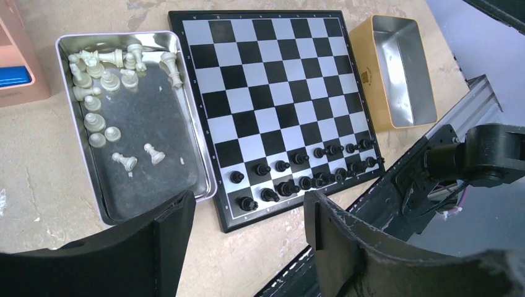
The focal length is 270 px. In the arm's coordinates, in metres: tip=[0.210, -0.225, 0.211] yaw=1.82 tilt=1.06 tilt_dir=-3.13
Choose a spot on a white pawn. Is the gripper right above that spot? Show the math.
White pawn: pixel (157, 154)
Spot straight below the gripper: (197, 198)
Gap right in the image ≈ -0.050 m
Gap up in the image ≈ 0.049 m
Image right, in the arm's axes = (cos(yaw), sin(yaw)) = (cos(1.82), sin(1.82)) = (-0.247, 0.969)
Image up, in the arm's axes = (-sin(yaw), cos(yaw)) = (-0.969, -0.247)
Move = gap right · image right + gap up · image up = -0.050 · (-0.247, 0.969) + 0.049 · (-0.969, -0.247) = (-0.035, -0.061) m
Target = tip + move = (0.210, -0.225) + (-0.035, -0.061) = (0.175, -0.286) m
Length of the move = √((-0.035)² + (-0.061)²) = 0.070 m
Lined up (within 0.02 m)? 0.070 ≥ 0.02, so no
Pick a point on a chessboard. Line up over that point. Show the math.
Chessboard: pixel (285, 117)
Spot straight below the gripper: (197, 198)
Gap right in the image ≈ 0.113 m
Gap up in the image ≈ 0.114 m
Image right, in the arm's axes = (cos(yaw), sin(yaw)) = (cos(1.82), sin(1.82)) = (-0.247, 0.969)
Image up, in the arm's axes = (-sin(yaw), cos(yaw)) = (-0.969, -0.247)
Move = gap right · image right + gap up · image up = 0.113 · (-0.247, 0.969) + 0.114 · (-0.969, -0.247) = (-0.138, 0.081) m
Target = tip + move = (0.210, -0.225) + (-0.138, 0.081) = (0.072, -0.144) m
Length of the move = √((-0.138)² + 0.081²) = 0.160 m
Already lined up (within 0.02 m)? 0.160 ≥ 0.02, so no
